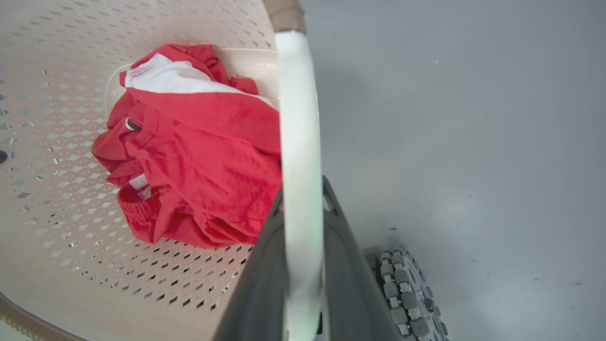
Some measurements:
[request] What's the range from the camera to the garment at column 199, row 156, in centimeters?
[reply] 21
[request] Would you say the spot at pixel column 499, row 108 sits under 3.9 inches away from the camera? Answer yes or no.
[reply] no
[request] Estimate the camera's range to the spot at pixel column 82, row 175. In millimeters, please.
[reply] 269
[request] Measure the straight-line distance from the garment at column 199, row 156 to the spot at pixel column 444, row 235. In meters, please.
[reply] 0.27
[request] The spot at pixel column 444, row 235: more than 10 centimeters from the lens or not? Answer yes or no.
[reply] yes
